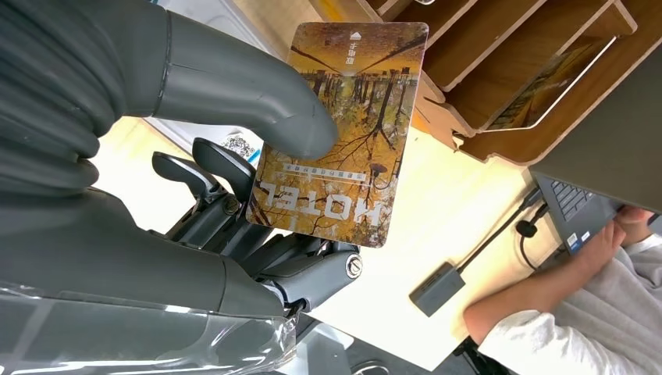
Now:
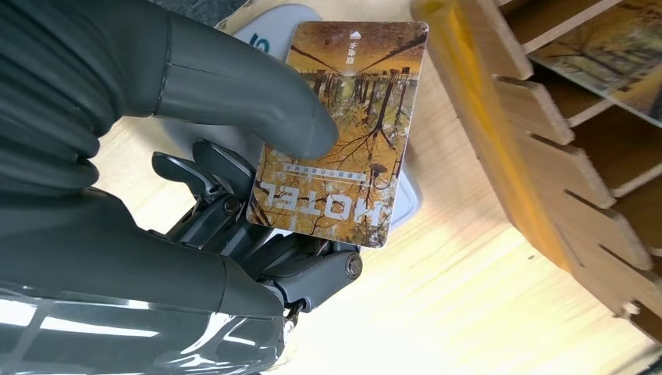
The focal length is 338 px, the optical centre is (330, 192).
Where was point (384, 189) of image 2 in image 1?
moved
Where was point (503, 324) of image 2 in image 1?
[400, 206]
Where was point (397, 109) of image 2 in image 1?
moved
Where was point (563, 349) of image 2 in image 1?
[448, 216]
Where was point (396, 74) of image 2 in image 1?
moved
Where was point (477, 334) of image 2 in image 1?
hidden
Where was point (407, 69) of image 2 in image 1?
moved
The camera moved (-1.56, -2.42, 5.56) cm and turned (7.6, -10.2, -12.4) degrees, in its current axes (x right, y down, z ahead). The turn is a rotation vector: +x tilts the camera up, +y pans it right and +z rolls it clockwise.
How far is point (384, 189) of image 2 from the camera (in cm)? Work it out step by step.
Same point in image 1: it moved, so can't triangulate
Estimated depth ≈ 12.7 cm
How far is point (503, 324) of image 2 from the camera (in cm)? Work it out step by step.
Same point in image 1: (400, 206)
Lens distortion: small
Without the rotation = (400, 206) rotated by (-7.6, 10.2, 12.4) degrees = (457, 276)
Shift in y = 276 − 324 = -48 px
Pixels from centre = 276 − 192 = 84 px
Depth = (focal length × move down − pixels from centre × move ahead) / shift = (338 × (-2.42) − 84 × 5.56) / (-48) = (-817.96 − 467.04) / (-48) = -1285 / (-48) = 26.8 cm
